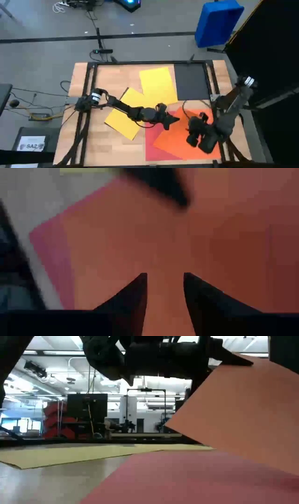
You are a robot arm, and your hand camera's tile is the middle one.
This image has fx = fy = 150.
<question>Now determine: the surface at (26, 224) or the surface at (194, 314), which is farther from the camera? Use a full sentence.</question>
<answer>Of the surface at (26, 224) and the surface at (194, 314), the one sitting further away is the surface at (26, 224).</answer>
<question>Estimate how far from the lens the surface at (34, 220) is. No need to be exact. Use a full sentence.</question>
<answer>The camera is separated from the surface at (34, 220) by 0.31 meters.</answer>
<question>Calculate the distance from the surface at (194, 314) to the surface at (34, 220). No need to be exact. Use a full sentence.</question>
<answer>As the crow flies, the surface at (194, 314) to the surface at (34, 220) is 0.36 meters.</answer>
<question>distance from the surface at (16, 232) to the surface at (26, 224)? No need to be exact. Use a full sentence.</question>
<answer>The surface at (26, 224) lies at a distance from the surface at (16, 232) of about 0.03 meters.</answer>
